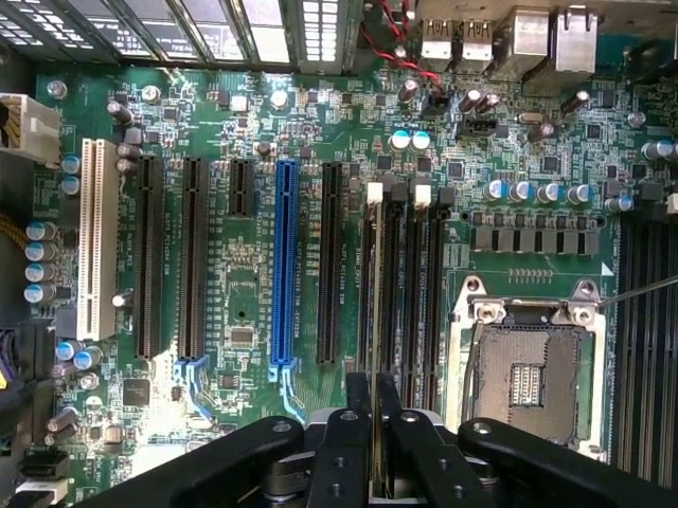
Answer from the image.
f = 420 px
Operator: Say which is more distant from the camera: the spot at x=244, y=265 or the spot at x=237, y=492.
Robot: The spot at x=244, y=265
Operator: How far is the spot at x=196, y=41 from where the picture was taken?
Robot: 17.1 centimetres
Operator: Tell me the distance between the camera and the spot at x=643, y=401.
Robot: 19.9 centimetres
Operator: Quick sanity check: the spot at x=465, y=357 more than 40 centimetres out from the camera?
Robot: No
Operator: Length of the straight line joining the spot at x=244, y=265 and the spot at x=196, y=41?
Robot: 9.7 centimetres
Operator: How far away from the viewer does the spot at x=69, y=314 sit?
Robot: 18.5 centimetres
Operator: How far back from the lens is the spot at x=265, y=326?
Robot: 19.4 centimetres
